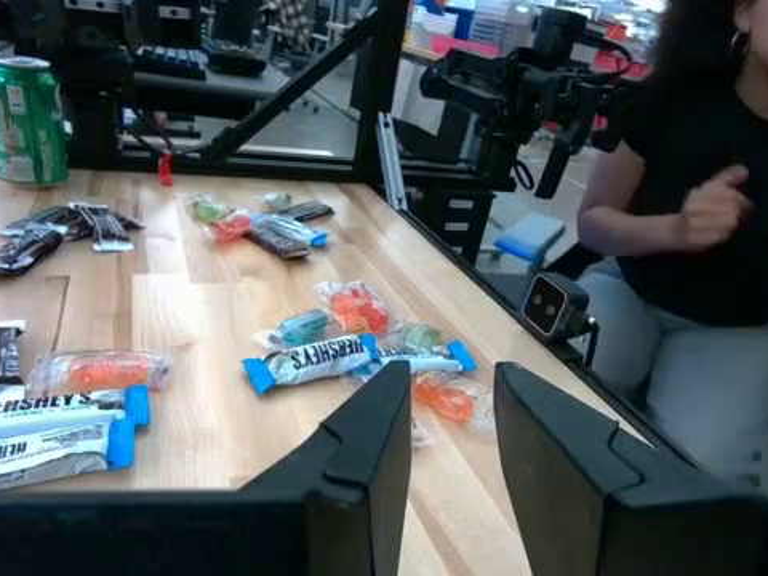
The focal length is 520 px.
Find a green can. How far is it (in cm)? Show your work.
Location: (23, 119)
Opposite edges: (15, 56), (33, 182)
Size in the image = √((33 - 15)² + (182 - 56)²) = 127 px
Actual size ≈ 12.0 cm
Depth = focal length · actual size / size in the image = 520 · 12.0 / 127 = 49.1 cm
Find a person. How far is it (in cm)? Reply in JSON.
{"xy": [757, 208], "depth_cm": 66.1}
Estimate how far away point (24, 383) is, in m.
0.297
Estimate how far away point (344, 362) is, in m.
0.356
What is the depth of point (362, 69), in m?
0.733
